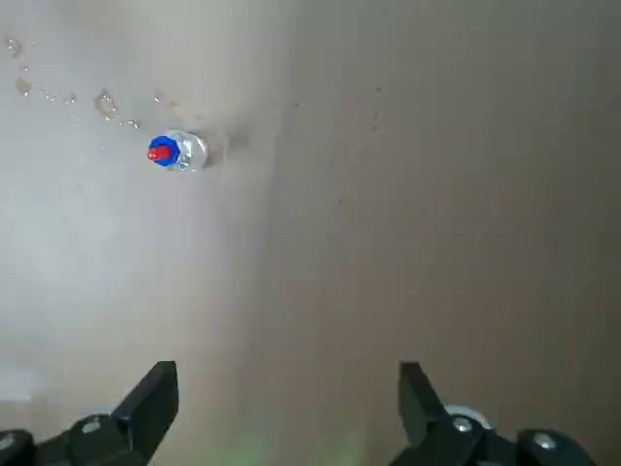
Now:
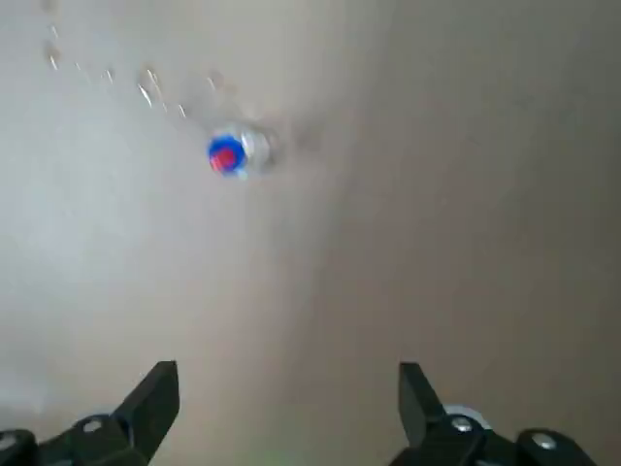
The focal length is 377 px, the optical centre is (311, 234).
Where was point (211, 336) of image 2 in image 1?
[173, 318]
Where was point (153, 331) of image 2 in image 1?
[123, 318]
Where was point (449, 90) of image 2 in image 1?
[350, 91]
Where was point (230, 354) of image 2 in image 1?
[191, 333]
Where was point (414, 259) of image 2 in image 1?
[340, 234]
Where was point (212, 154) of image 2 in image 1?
[149, 152]
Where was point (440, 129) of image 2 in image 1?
[346, 123]
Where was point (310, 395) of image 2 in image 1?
[266, 365]
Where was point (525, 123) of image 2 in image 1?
[415, 113]
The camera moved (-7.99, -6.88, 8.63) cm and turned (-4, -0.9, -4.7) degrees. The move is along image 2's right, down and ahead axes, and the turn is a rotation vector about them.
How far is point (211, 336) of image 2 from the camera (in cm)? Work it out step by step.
Same point in image 1: (173, 318)
Lens distortion: small
Corrected for the turn = (173, 318) rotated by (4, 0.9, 4.7) degrees = (176, 279)
Parallax in y = 279 − 336 = -57 px
Pixels from centre = 279 − 234 = 45 px
Depth = (focal length × move down − pixels from centre × move ahead) / parallax = (377 × (-6.88) − 45 × 8.63) / (-57) = (-2593.76 − 388.35) / (-57) = -2982.11 / (-57) = 52.3 cm
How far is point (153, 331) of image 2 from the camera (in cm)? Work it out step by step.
Same point in image 1: (123, 318)
Lens distortion: small
Corrected for the turn = (123, 318) rotated by (4, 0.9, 4.7) degrees = (127, 275)
Parallax in y = 275 − 331 = -56 px
Pixels from centre = 275 − 234 = 41 px
Depth = (focal length × move down − pixels from centre × move ahead) / parallax = (377 × (-6.88) − 41 × 8.63) / (-56) = (-2593.76 − 353.83) / (-56) = -2947.59 / (-56) = 52.6 cm
